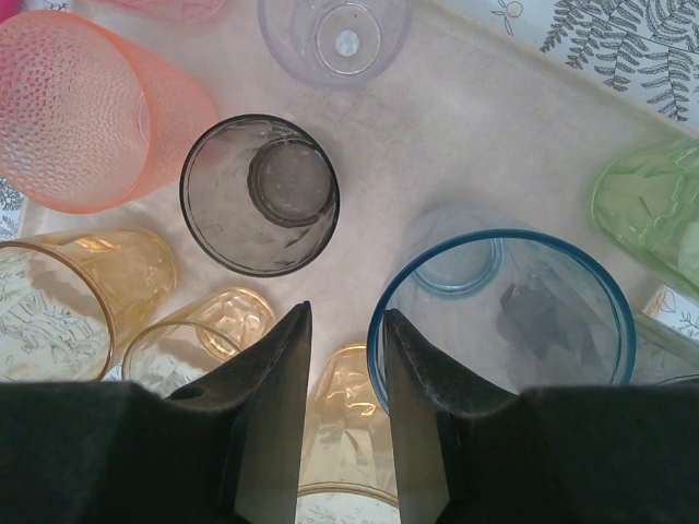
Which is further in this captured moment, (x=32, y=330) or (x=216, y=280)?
(x=32, y=330)

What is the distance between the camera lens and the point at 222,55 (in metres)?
0.249

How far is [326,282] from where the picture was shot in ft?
0.928

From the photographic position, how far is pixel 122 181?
0.181 meters

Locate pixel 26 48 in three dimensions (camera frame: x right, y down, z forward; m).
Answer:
(-0.125, -0.082, 0.164)

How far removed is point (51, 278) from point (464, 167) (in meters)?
0.287

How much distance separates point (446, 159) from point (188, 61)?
0.163m

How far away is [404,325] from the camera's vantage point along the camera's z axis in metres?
0.122

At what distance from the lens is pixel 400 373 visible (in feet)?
0.311

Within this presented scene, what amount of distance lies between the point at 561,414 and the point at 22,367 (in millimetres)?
404

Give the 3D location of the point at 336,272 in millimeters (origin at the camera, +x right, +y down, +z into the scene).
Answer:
(-10, 8, 280)

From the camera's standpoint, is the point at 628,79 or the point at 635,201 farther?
the point at 628,79

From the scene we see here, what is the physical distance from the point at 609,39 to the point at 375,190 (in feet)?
0.499

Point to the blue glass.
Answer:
(501,318)

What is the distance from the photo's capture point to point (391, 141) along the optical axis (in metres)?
0.255

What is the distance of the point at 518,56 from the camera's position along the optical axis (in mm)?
236

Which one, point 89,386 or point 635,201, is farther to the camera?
point 635,201

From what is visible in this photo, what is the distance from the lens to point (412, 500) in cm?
8.2
